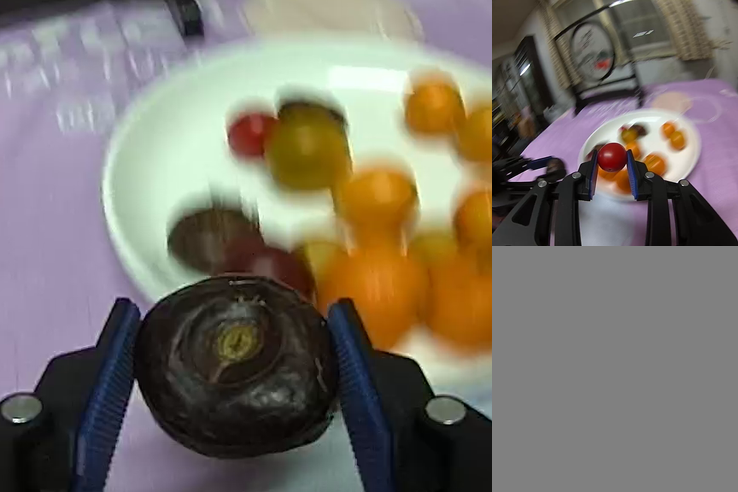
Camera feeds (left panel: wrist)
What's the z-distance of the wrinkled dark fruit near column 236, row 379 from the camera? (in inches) 4.2 in
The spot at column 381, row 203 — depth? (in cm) 22.8 cm
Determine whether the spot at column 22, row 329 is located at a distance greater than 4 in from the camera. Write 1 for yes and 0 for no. 1
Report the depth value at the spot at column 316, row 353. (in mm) 109 mm
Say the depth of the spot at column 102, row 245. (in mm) 257 mm
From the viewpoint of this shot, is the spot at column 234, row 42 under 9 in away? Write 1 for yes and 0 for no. 0
